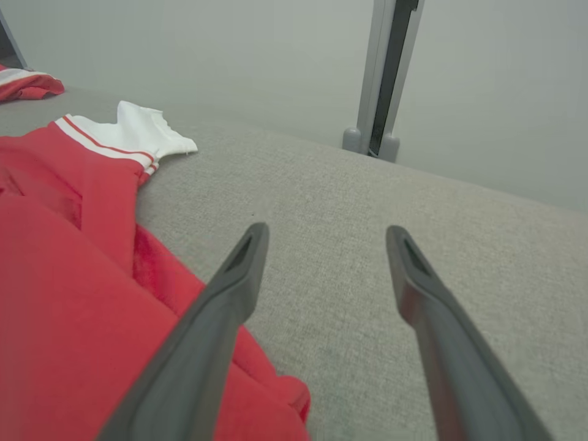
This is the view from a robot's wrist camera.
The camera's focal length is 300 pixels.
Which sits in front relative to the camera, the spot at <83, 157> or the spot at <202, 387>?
the spot at <202, 387>
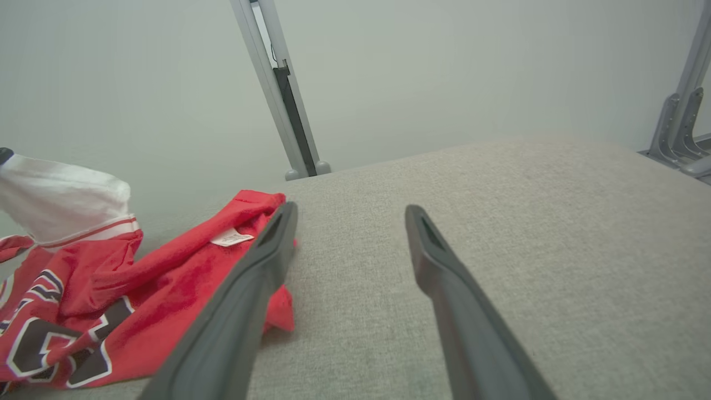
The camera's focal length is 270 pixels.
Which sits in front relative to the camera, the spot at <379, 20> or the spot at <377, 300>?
the spot at <377, 300>
